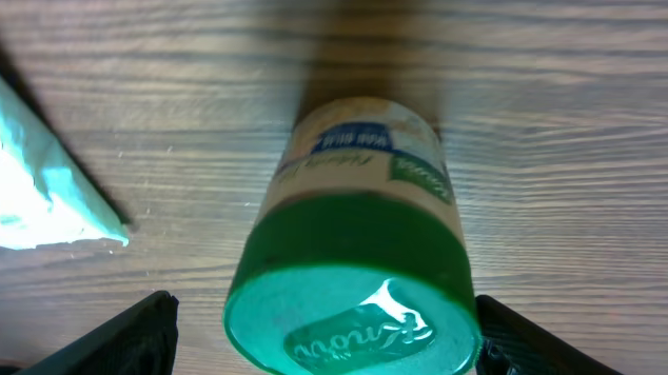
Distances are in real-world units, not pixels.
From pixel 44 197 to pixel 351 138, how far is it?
14.9 centimetres

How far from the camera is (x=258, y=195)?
0.172m

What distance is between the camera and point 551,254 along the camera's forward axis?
0.175m

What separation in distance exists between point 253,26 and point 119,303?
0.243 metres

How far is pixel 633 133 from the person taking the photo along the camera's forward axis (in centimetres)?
13.0

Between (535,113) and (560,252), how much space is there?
0.084m

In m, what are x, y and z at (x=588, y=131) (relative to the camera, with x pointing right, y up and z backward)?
(0.099, 0.022, -0.132)

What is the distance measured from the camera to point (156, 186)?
0.177 metres

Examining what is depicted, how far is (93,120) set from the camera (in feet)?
0.509

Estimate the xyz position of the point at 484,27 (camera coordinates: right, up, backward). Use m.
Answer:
(0.050, 0.053, -0.113)

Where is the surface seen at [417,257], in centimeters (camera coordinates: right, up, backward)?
(1.9, -1.6, -7.8)

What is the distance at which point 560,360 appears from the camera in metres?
0.061

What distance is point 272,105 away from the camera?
0.140 meters

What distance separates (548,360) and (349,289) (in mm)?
40

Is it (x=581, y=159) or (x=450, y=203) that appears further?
(x=581, y=159)

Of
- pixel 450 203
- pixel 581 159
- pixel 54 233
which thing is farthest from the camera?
pixel 54 233

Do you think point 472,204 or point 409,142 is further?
point 472,204

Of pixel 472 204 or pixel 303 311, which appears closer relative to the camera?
pixel 303 311

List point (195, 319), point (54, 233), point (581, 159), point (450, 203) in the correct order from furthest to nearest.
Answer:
point (195, 319) > point (54, 233) > point (581, 159) > point (450, 203)

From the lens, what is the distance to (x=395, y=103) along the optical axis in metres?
0.131

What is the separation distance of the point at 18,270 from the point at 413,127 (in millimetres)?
298

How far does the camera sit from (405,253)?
0.078m
